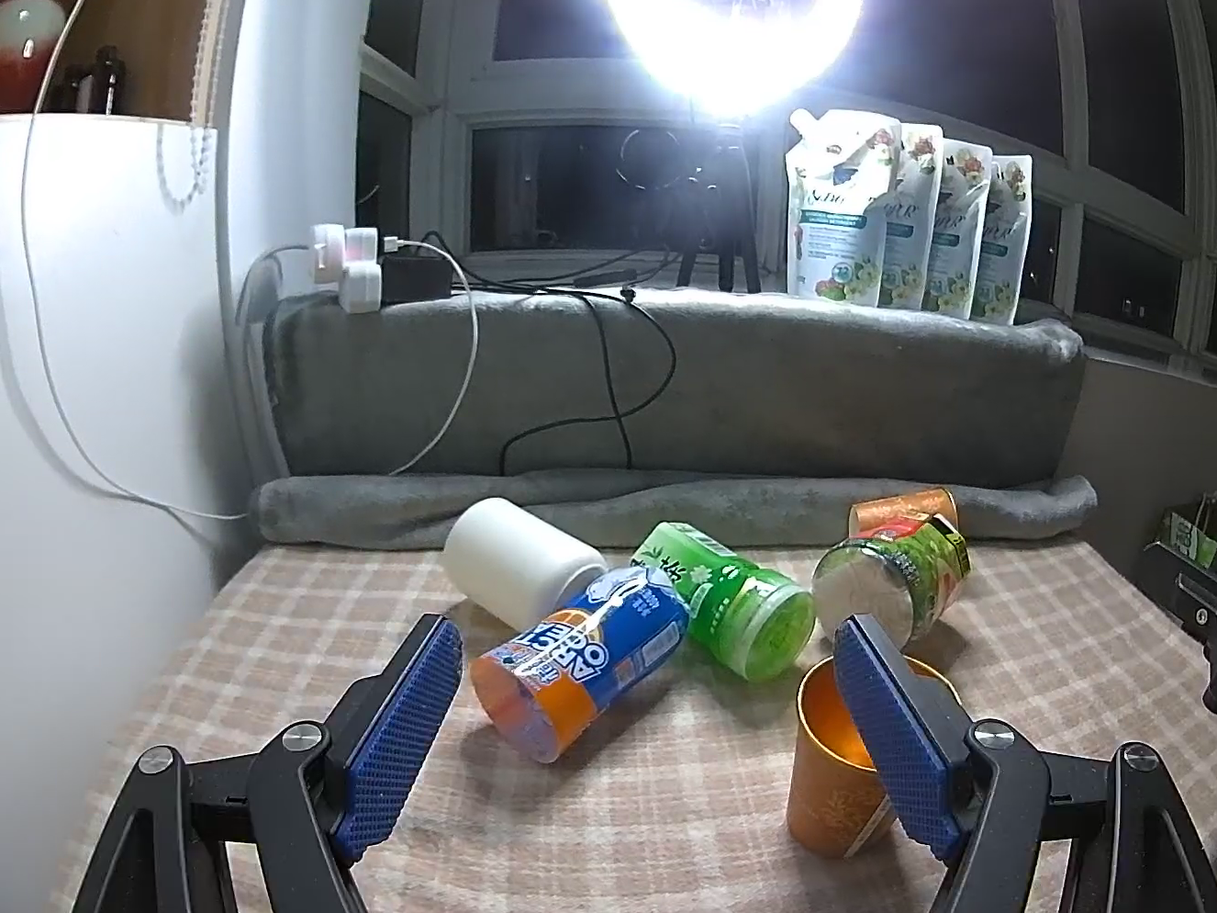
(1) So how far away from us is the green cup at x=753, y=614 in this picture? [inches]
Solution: 11.9 inches
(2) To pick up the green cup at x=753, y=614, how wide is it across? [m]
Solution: 0.057 meters
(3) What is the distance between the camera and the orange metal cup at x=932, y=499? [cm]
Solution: 41.7 centimeters
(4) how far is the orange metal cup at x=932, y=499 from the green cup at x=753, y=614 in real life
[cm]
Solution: 21.4 centimeters
